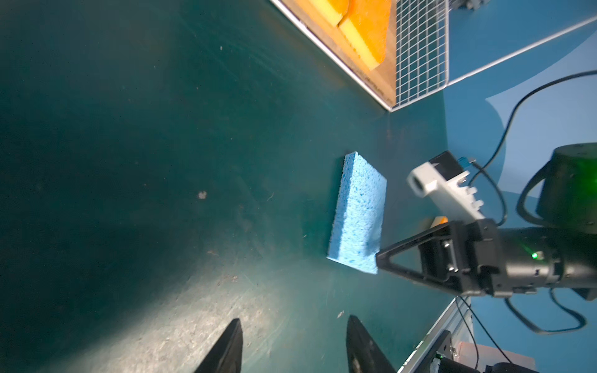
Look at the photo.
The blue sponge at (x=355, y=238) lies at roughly 23.5 centimetres from the camera.
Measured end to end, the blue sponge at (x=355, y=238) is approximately 11.7 centimetres.
